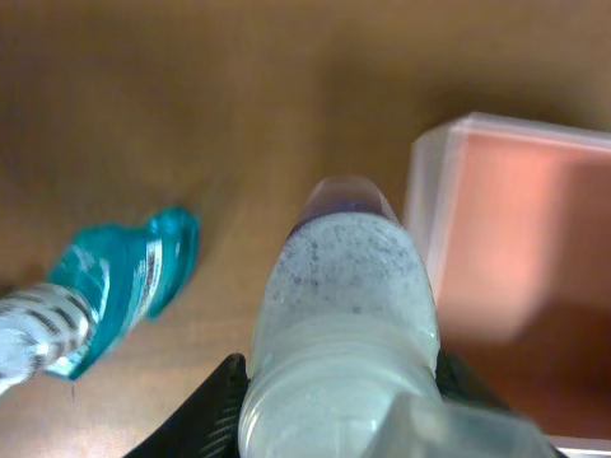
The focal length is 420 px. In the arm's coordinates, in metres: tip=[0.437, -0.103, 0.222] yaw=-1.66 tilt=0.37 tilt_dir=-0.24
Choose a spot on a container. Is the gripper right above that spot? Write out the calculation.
Container: pixel (429, 202)
Spot straight below the gripper: (344, 376)
Offset right in the picture: about 0.066 m
Offset up in the picture: about 0.036 m
Picture right, in the arm's axes = (cos(yaw), sin(yaw)) = (cos(-1.66), sin(-1.66)) = (-0.089, -0.996)
Picture up, in the arm's axes = (-sin(yaw), cos(yaw)) = (0.996, -0.089)
Move = offset right * picture right + offset up * picture up = 0.066 * (-0.089, -0.996) + 0.036 * (0.996, -0.089) = (0.030, -0.069) m
Goal = tip + move = (0.437, -0.103) + (0.030, -0.069) = (0.467, -0.172) m
Length of the move = sqrt(0.030^2 + (-0.069)^2) = 0.075 m
Lined up (within 0.02 m)? 0.075 >= 0.02, so no
